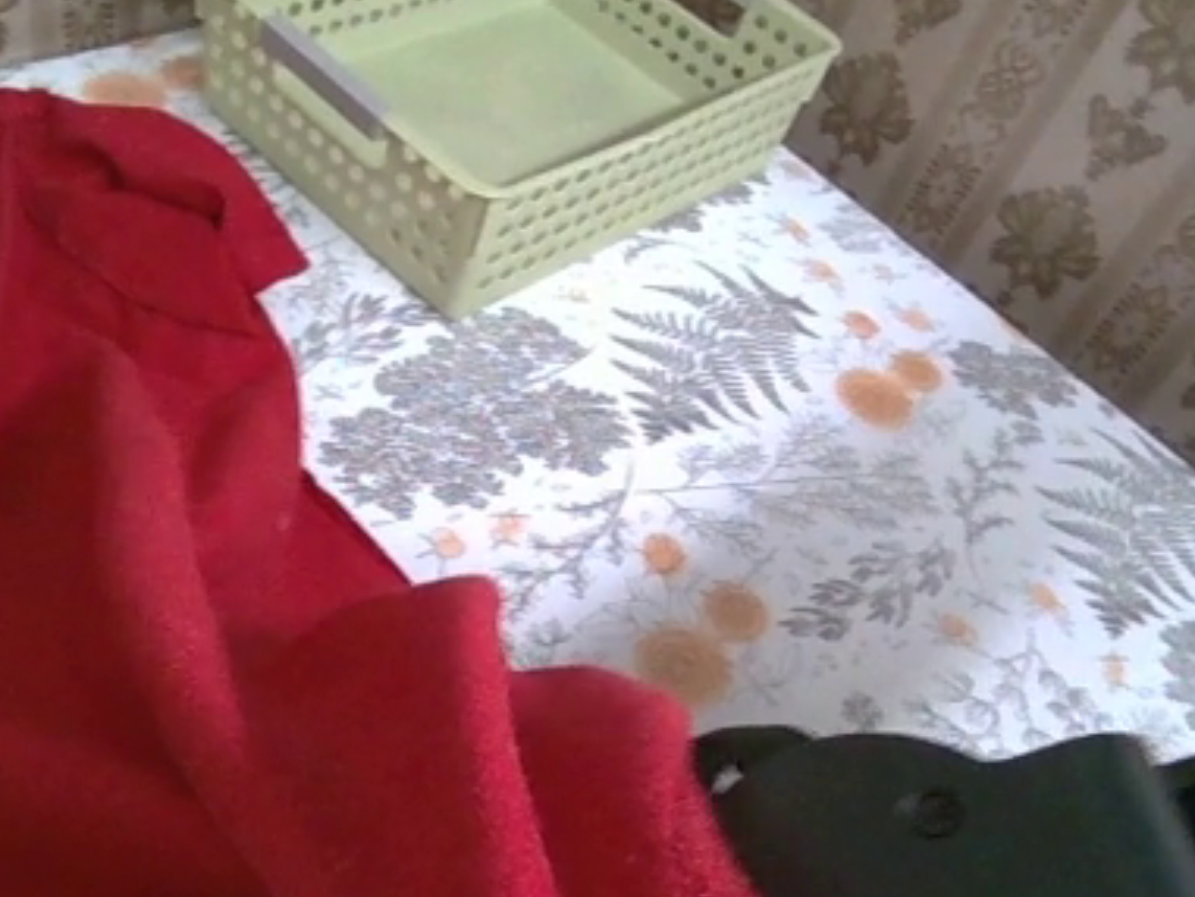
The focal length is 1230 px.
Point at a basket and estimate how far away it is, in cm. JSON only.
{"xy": [459, 64], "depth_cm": 70.0}
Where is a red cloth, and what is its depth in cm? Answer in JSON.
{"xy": [105, 650], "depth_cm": 30.5}
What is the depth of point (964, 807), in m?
0.152
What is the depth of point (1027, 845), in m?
0.146
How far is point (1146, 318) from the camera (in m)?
0.695
